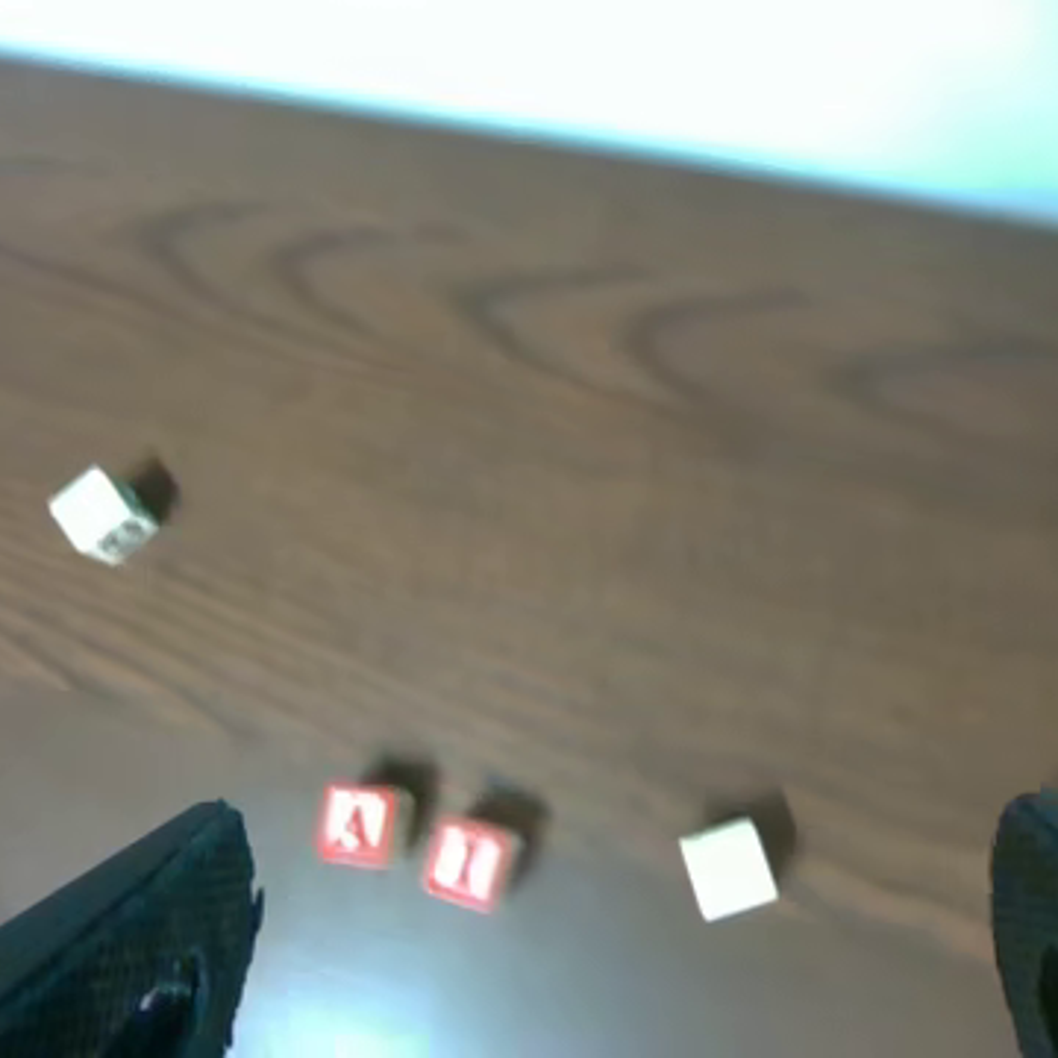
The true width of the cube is 3.6 cm.
